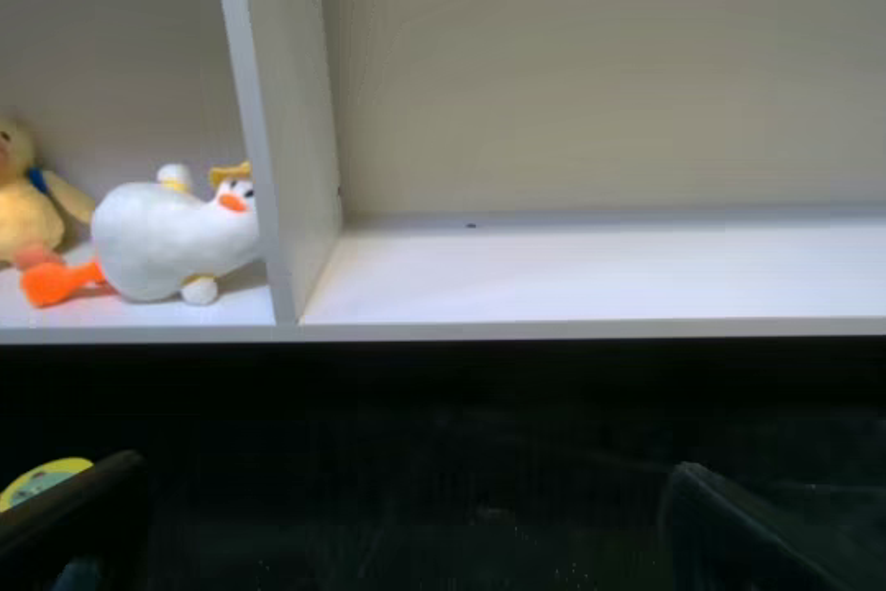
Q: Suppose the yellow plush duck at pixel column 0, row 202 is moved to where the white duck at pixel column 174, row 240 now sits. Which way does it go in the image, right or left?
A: Right.
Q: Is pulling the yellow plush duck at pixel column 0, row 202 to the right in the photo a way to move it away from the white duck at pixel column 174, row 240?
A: No.
